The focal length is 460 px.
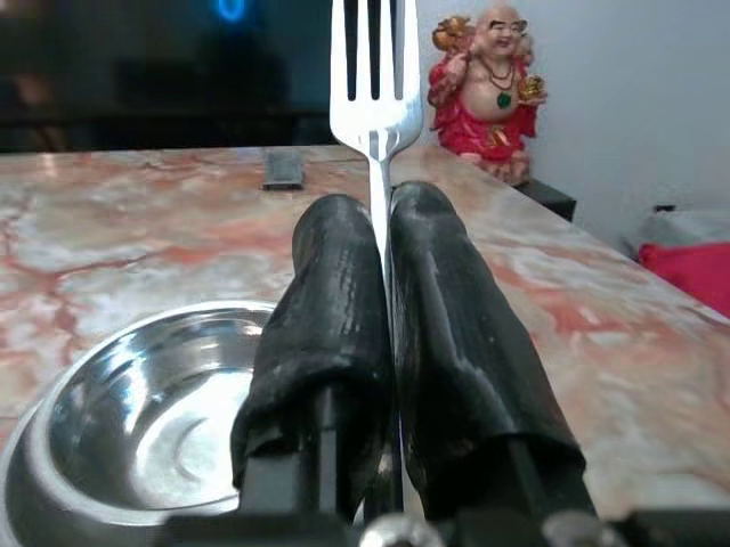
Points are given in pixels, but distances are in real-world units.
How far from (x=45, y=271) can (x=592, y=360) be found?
47.5 centimetres

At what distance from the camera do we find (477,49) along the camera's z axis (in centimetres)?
114.7

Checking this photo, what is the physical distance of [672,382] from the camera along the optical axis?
0.311 m

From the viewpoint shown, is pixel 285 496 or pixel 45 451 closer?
pixel 285 496

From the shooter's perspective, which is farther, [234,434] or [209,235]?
[209,235]

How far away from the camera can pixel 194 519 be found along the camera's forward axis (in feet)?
0.170

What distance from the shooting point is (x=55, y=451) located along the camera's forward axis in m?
0.200

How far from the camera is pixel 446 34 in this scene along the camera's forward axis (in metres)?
1.158

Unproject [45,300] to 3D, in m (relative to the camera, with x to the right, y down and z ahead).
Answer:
(-0.260, 0.026, 0.381)

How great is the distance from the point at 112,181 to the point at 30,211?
5.53 inches

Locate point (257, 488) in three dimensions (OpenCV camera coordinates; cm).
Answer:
(-1.4, 3.0, 6.3)

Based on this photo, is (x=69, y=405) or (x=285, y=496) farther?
(x=69, y=405)

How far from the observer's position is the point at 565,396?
0.985ft

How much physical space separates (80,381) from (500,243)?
0.413 m

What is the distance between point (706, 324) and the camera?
378 millimetres

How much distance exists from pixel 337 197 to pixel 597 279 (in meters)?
0.421

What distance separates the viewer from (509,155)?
122.0 cm

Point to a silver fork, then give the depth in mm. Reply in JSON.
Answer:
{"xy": [376, 119], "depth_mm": 113}
